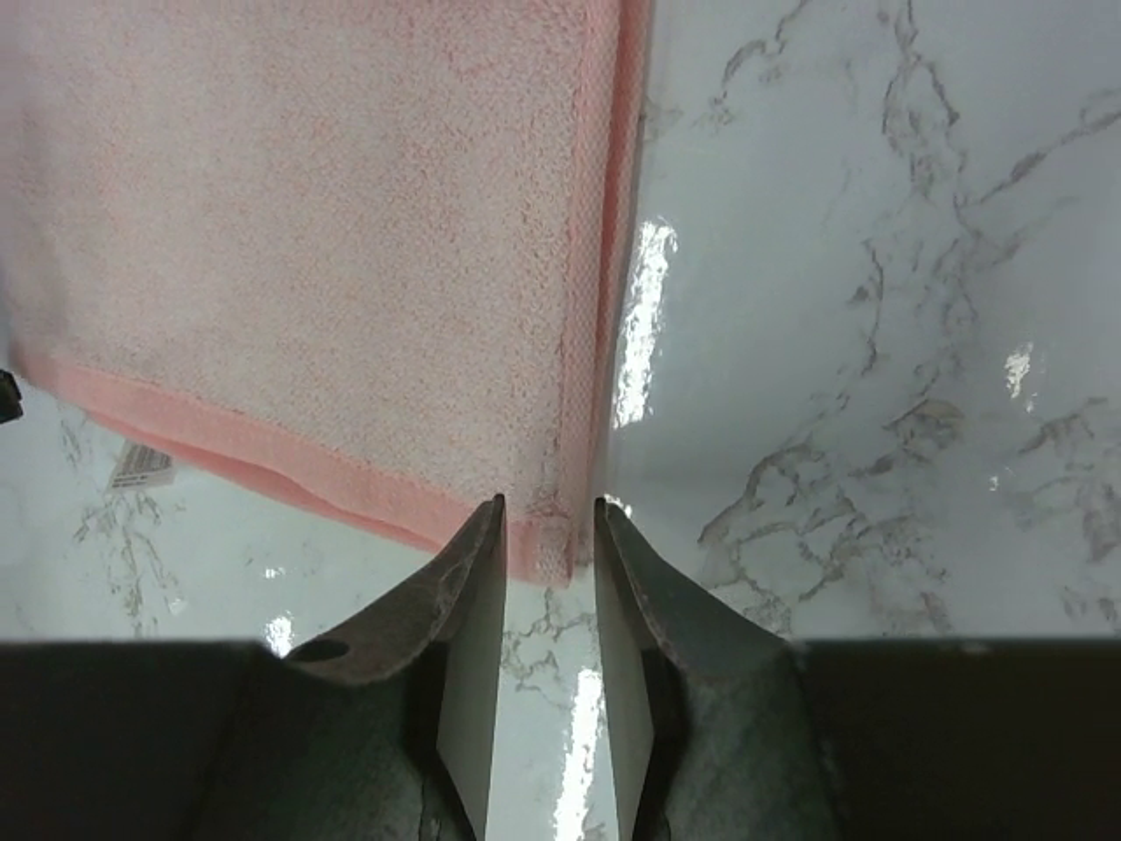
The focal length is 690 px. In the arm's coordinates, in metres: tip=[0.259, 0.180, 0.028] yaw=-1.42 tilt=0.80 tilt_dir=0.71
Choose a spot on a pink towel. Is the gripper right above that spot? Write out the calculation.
Pink towel: pixel (312, 237)
Where the gripper would land: (575, 500)
Error right in the image ≈ -0.078 m
Error up in the image ≈ 0.061 m
Image right, in the arm's axes = (cos(yaw), sin(yaw)) = (cos(-1.42), sin(-1.42)) = (0.150, -0.989)
Image up, in the arm's axes = (-sin(yaw), cos(yaw)) = (0.989, 0.150)
Move = error right · image right + error up · image up = -0.078 · (0.150, -0.989) + 0.061 · (0.989, 0.150) = (0.049, 0.086) m
Goal = tip + move = (0.259, 0.180) + (0.049, 0.086) = (0.308, 0.266) m
Distance to move = √(0.049² + 0.086²) = 0.099 m
Lined up (within 0.02 m)? 0.099 ≥ 0.02, so no
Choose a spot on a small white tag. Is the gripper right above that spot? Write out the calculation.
Small white tag: pixel (142, 465)
Where the gripper would land: (575, 500)
Error right in the image ≈ -0.185 m
Error up in the image ≈ -0.016 m, after correcting for the viewing angle (in raw pixels, the point is above the landing spot)
Image right, in the arm's axes = (cos(yaw), sin(yaw)) = (cos(-1.42), sin(-1.42)) = (0.150, -0.989)
Image up, in the arm's axes = (-sin(yaw), cos(yaw)) = (0.989, 0.150)
Move = error right · image right + error up · image up = -0.185 · (0.150, -0.989) + (-0.016) · (0.989, 0.150) = (-0.044, 0.181) m
Goal = tip + move = (0.259, 0.180) + (-0.044, 0.181) = (0.215, 0.361) m
Distance to move = √((-0.044)² + 0.181²) = 0.186 m
Lined up (within 0.02 m)? 0.186 ≥ 0.02, so no
